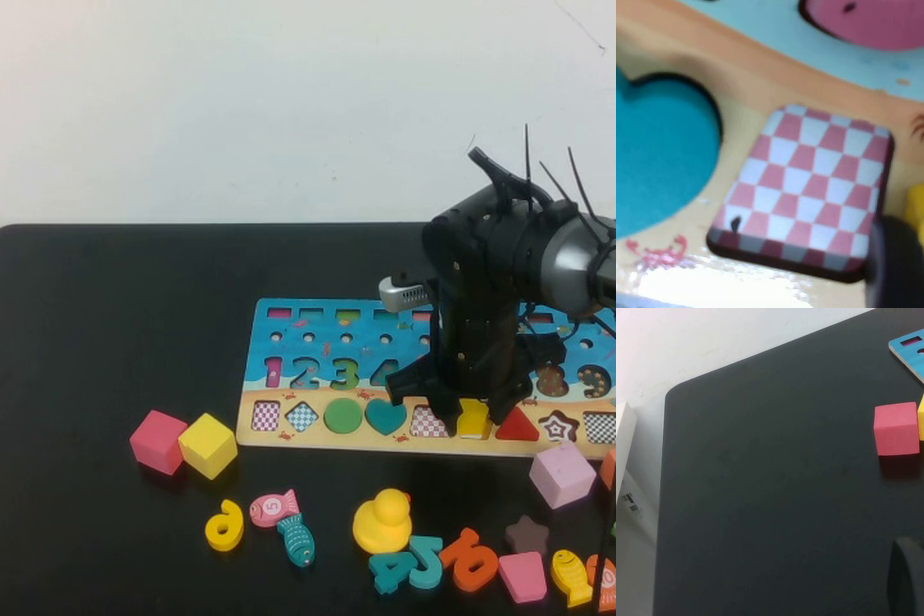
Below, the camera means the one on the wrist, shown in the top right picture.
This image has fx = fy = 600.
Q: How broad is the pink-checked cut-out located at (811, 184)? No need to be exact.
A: 0.03m
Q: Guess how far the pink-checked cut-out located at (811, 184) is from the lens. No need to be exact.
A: Maybe 0.11m.
